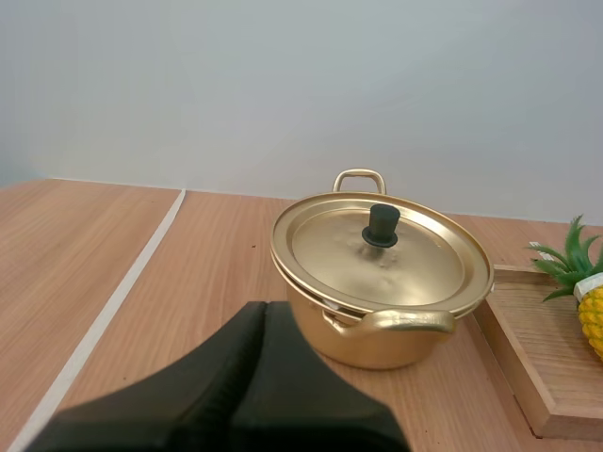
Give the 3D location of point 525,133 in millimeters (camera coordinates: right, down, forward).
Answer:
(268, -114, 449)

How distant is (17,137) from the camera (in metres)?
0.464

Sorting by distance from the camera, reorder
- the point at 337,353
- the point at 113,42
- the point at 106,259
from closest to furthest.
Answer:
the point at 337,353, the point at 106,259, the point at 113,42

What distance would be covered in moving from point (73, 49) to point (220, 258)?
0.293m

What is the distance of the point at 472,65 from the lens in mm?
408

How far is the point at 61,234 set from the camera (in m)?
0.384

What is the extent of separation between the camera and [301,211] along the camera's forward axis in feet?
1.022

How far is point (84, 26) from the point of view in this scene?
395mm

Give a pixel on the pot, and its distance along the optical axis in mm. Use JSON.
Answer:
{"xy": [376, 345], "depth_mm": 241}

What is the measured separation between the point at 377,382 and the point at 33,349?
0.819ft

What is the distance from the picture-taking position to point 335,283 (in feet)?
0.796

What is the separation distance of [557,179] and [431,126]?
19.3 cm

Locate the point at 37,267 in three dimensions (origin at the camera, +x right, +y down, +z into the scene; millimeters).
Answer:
(-251, 40, 335)

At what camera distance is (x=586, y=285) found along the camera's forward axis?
11.79 inches

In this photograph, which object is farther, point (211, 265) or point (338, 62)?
point (338, 62)

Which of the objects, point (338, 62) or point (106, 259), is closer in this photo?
point (106, 259)

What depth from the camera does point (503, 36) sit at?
15.44 inches

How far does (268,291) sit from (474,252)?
180mm
